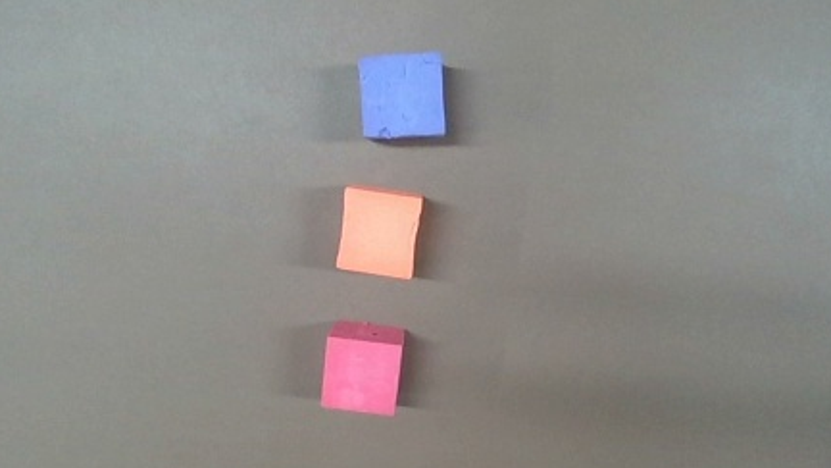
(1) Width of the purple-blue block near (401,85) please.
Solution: 60 millimetres
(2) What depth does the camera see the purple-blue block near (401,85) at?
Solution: 551 millimetres
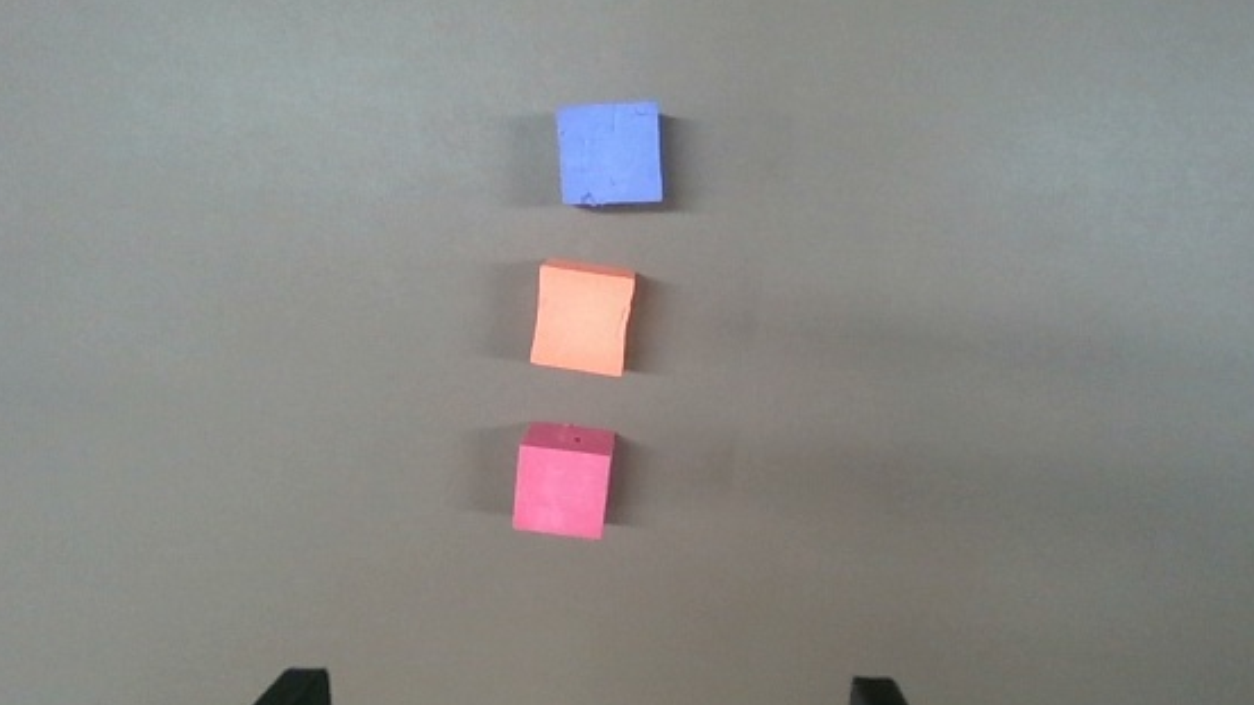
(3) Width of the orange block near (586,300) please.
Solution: 56 millimetres
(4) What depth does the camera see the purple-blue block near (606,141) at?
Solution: 531 millimetres
